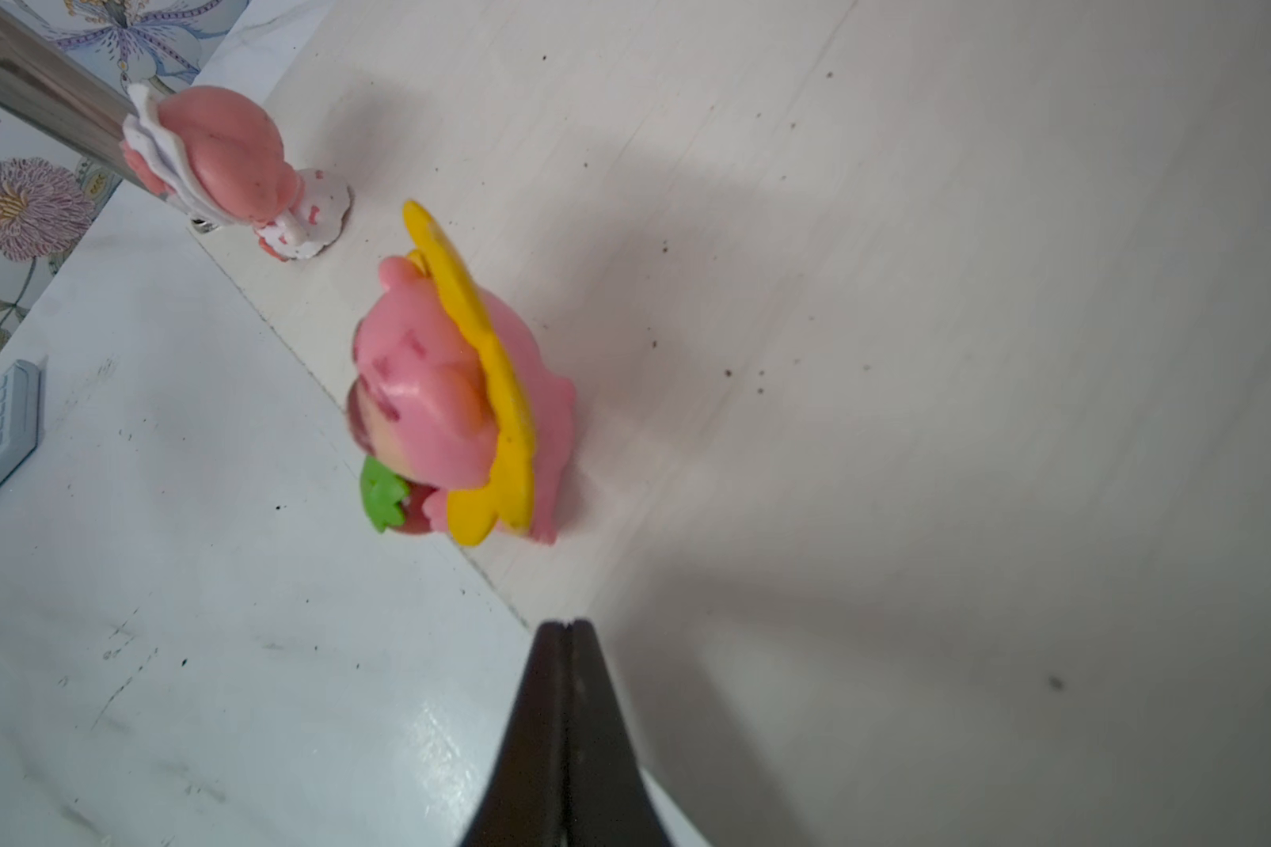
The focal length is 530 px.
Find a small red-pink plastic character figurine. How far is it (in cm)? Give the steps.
Position in the image: (202, 146)
Endpoints: (205, 222), (260, 106)
Apparent span = √((260 - 205)² + (222 - 106)²) = 128 px
True span ≈ 3.7 cm
Depth = focal length · true span / apparent span = 530 · 3.7 / 128 = 15.3 cm
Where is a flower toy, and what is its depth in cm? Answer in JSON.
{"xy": [461, 409], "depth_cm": 7.8}
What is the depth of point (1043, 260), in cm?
9.3
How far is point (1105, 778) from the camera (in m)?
0.070
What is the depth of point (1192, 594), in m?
0.073
